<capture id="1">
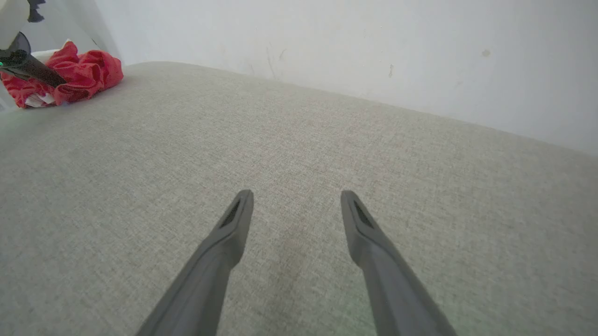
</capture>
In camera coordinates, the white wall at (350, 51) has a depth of 40.6 cm.
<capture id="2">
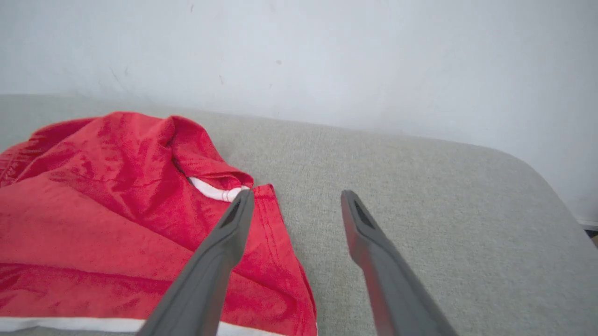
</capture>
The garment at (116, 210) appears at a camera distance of 20.7 cm.
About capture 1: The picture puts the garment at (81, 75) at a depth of 27.7 cm.
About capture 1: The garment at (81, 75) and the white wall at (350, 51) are 39.9 cm apart.
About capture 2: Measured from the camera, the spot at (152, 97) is 53.3 cm away.
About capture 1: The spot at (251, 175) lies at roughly 16.0 cm from the camera.
